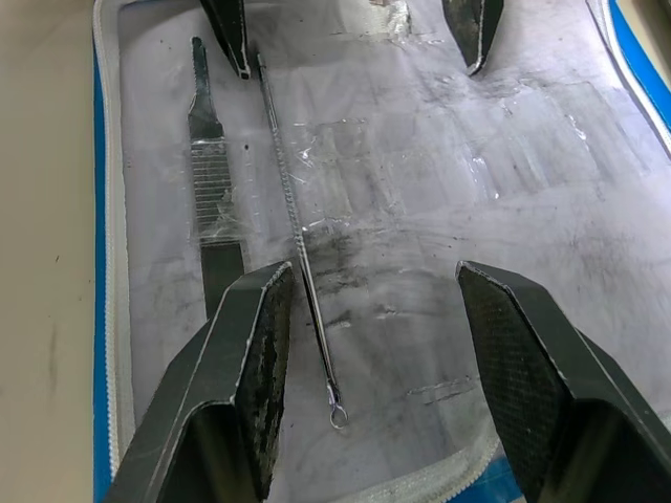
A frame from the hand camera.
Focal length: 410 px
how far between the flat handle at (x=218, y=210) and the spot at (x=210, y=288)
~2.2 cm
how far between the spot at (x=414, y=337) and the spot at (x=542, y=427)
~4.2 cm
how far between the spot at (x=565, y=217) and the spot at (x=23, y=362)
~14.6 cm
